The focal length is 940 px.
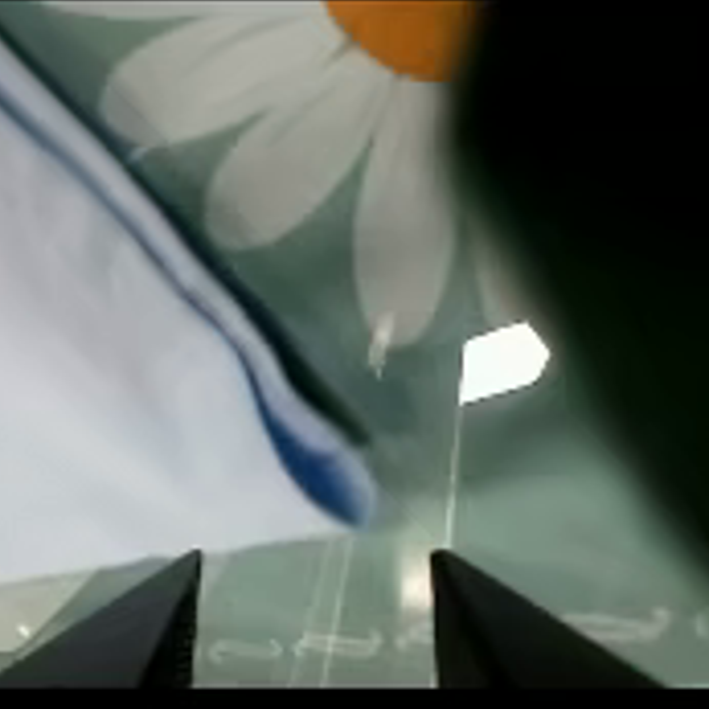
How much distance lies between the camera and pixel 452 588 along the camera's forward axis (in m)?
0.17

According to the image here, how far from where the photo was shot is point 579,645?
14.6 centimetres

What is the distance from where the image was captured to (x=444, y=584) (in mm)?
179

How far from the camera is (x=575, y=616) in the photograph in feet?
0.68

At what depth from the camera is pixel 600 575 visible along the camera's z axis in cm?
19.3

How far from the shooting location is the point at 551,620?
157 mm
